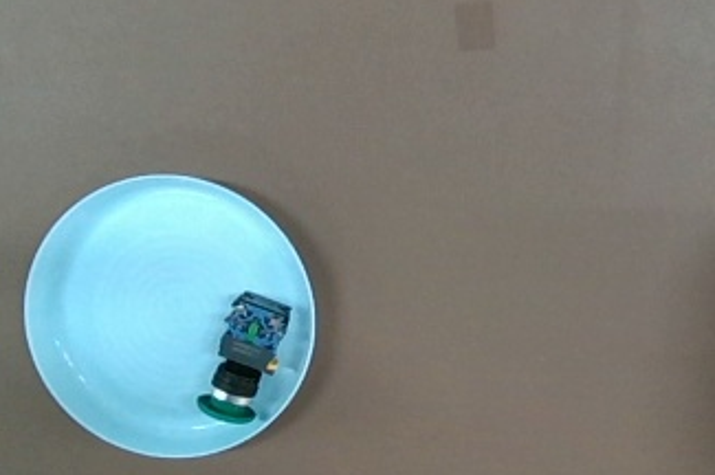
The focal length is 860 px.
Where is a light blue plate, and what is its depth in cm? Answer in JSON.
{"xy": [139, 269], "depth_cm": 55.3}
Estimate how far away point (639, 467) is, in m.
0.579
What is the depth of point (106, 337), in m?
0.558
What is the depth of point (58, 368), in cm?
55.3
